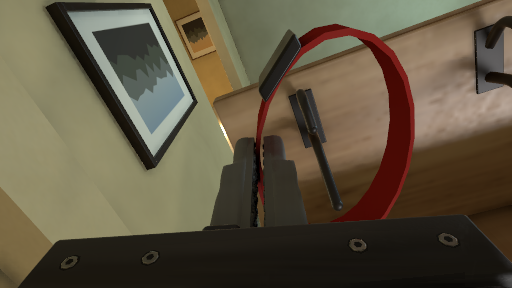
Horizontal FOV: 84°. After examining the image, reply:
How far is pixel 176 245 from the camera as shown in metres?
0.07

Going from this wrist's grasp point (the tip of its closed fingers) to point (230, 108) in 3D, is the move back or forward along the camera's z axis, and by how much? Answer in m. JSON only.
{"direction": "forward", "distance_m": 0.104}

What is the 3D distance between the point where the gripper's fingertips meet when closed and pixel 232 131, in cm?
11.9

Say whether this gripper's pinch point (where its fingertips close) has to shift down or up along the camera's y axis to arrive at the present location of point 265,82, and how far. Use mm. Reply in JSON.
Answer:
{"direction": "up", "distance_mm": 32}

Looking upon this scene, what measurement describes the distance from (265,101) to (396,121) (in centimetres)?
7.4

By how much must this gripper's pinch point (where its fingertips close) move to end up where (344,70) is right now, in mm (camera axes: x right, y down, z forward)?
(75, -69, 87)

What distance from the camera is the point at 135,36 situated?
3.177 ft

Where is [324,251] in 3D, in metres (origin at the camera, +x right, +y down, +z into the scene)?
(0.016, 0.025, 0.067)

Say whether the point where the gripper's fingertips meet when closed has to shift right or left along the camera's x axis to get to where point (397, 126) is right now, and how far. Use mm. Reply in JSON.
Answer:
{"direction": "right", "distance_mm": 73}

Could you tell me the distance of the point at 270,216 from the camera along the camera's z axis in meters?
0.10

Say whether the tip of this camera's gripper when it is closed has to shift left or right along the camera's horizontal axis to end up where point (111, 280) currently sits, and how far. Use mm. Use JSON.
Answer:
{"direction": "left", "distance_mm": 36}

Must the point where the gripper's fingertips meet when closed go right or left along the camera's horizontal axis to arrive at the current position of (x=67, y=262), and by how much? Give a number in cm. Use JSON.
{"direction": "left", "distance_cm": 5.0}

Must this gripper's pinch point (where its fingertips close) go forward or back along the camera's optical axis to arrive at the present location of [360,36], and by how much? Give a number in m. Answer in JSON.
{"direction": "back", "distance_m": 0.046}

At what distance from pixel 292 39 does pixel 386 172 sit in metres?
0.10

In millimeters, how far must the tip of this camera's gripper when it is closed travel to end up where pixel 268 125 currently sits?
114

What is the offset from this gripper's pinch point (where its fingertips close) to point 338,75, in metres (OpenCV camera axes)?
(0.071, -0.065, 0.089)

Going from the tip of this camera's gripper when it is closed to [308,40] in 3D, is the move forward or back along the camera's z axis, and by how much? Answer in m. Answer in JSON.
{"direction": "back", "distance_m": 0.040}

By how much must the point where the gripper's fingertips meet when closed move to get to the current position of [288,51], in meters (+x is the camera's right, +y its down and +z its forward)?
(0.011, -0.043, -0.044)

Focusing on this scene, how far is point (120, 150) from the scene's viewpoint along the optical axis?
0.73 m

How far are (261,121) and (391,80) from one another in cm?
6.8
